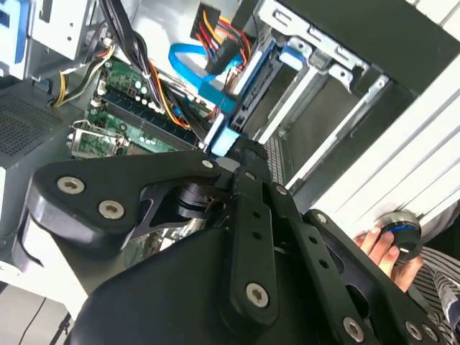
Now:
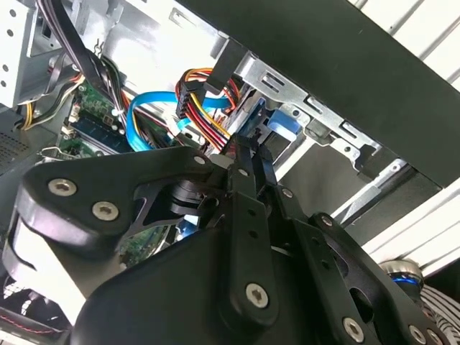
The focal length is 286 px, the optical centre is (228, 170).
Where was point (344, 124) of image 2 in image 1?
[338, 49]
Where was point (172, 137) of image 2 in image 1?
[193, 98]
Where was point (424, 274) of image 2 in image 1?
[421, 223]
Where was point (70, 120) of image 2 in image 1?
[99, 93]
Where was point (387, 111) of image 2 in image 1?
[370, 33]
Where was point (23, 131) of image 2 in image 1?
[55, 108]
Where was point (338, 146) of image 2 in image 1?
[335, 72]
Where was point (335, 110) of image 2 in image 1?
[331, 36]
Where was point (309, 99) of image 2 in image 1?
[311, 30]
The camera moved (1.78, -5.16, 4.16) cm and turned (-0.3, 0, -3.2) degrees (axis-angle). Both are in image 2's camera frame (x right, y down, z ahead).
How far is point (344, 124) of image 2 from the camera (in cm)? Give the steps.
Same point in image 1: (338, 49)
Lens distortion: small
Corrected for the turn = (338, 49) rotated by (0.3, 0, 3.2) degrees = (345, 54)
Disparity in y = 54 - 124 = -70 px
Pixels from centre = 54 - 170 = -116 px
Depth = (focal length * move down - pixels from centre * move ahead) / disparity = (286 * (-5.16) - (-116) * 4.16) / (-70) = (-1475.76 - (-482.56)) / (-70) = -993.2 / (-70) = 14.2 cm
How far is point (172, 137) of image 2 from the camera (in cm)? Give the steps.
Same point in image 1: (193, 98)
Lens distortion: small
Corrected for the turn = (193, 98) rotated by (0.3, 0, 3.2) degrees = (197, 95)
Disparity in y = 95 - 137 = -42 px
Pixels from centre = 95 - 170 = -75 px
Depth = (focal length * move down - pixels from centre * move ahead) / disparity = (286 * (-5.16) - (-75) * 4.16) / (-42) = (-1475.76 - (-312)) / (-42) = -1163.76 / (-42) = 27.7 cm
